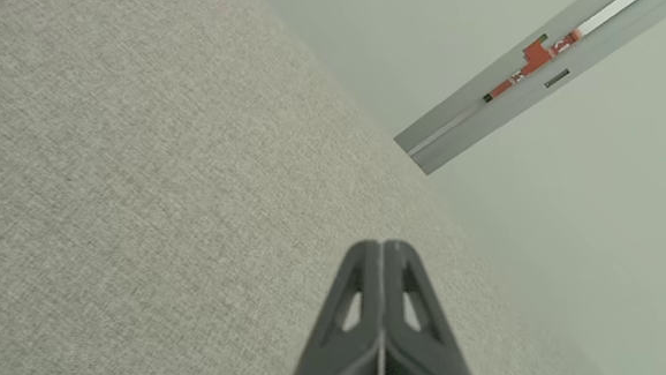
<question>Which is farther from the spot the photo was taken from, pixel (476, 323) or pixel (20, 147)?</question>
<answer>pixel (476, 323)</answer>
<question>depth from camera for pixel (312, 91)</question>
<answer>16.2 inches</answer>
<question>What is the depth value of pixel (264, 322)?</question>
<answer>9.7 inches</answer>
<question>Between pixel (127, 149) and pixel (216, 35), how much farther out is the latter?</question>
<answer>4.3 inches</answer>
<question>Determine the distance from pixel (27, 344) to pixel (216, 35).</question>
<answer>9.0 inches</answer>
